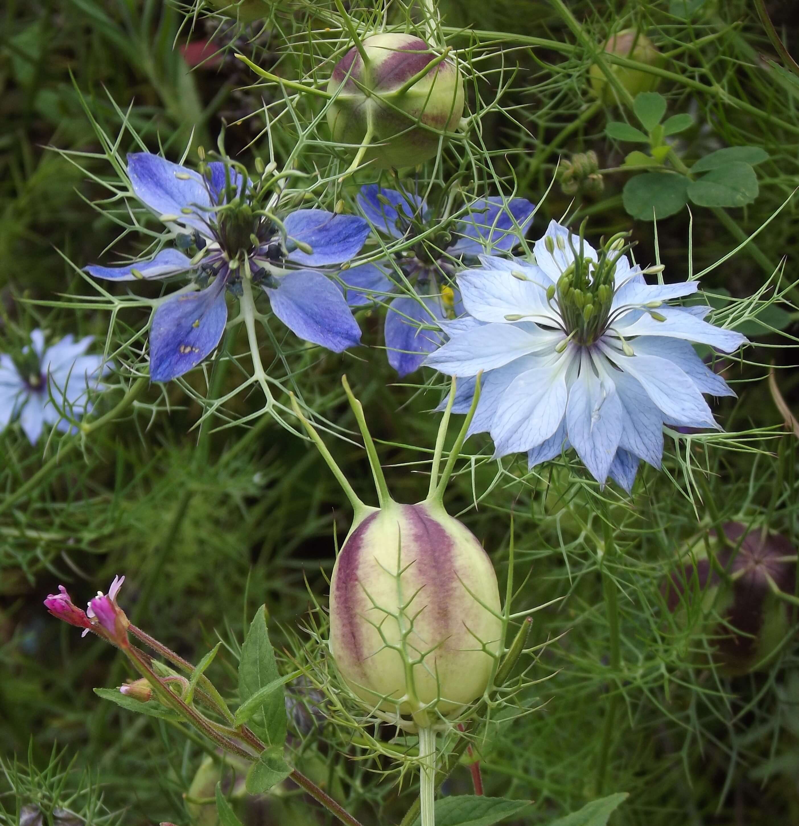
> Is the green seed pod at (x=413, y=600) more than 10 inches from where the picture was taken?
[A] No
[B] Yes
A
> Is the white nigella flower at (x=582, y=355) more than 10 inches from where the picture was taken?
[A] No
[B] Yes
A
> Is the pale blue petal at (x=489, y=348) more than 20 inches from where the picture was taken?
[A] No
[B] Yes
A
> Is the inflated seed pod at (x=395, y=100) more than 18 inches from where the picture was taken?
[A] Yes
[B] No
B
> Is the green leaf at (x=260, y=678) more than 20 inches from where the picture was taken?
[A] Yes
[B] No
B
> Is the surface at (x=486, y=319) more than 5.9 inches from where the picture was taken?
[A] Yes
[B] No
A
